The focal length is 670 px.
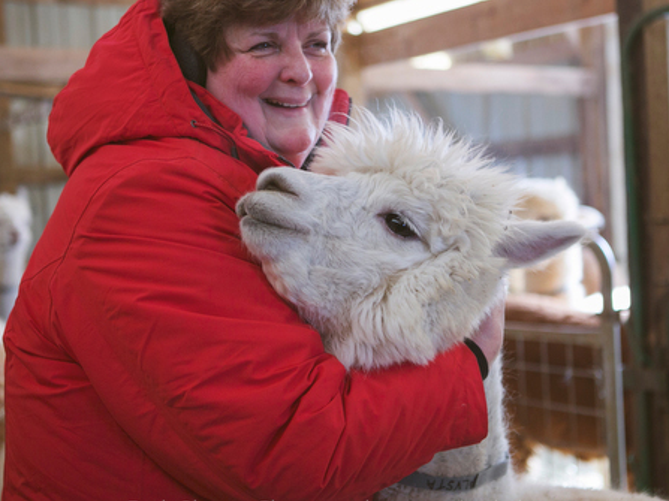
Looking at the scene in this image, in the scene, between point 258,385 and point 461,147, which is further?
point 461,147

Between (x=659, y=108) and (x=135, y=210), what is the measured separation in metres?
2.10

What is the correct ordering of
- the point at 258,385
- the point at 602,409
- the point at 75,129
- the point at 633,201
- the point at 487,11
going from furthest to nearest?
1. the point at 487,11
2. the point at 602,409
3. the point at 633,201
4. the point at 75,129
5. the point at 258,385

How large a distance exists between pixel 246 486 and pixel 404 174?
0.67 meters

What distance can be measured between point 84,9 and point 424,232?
10603 mm

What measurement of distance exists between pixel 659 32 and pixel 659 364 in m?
1.23

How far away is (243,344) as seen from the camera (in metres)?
1.06

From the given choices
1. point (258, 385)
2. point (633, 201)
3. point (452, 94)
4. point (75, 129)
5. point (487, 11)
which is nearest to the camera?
point (258, 385)

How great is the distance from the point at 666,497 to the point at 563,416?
48.5 inches

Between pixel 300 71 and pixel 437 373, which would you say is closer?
pixel 437 373

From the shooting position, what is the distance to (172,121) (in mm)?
1249

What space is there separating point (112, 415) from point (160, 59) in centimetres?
65

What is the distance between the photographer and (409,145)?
1413mm

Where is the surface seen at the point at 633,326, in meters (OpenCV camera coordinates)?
(1.09, 0.28, 2.40)

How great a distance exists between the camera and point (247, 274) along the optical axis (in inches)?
46.0

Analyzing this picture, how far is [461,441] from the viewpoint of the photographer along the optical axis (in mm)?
1200

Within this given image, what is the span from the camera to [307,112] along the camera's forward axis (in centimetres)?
160

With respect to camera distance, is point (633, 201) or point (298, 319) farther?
point (633, 201)

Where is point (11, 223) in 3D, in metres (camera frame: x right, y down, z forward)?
(-2.45, -0.21, 5.28)

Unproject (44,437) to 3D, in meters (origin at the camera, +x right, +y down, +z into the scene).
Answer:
(-0.51, 0.33, 1.21)

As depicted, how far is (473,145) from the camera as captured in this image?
1.70 metres

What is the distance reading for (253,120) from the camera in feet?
4.91

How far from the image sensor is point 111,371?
3.60 ft
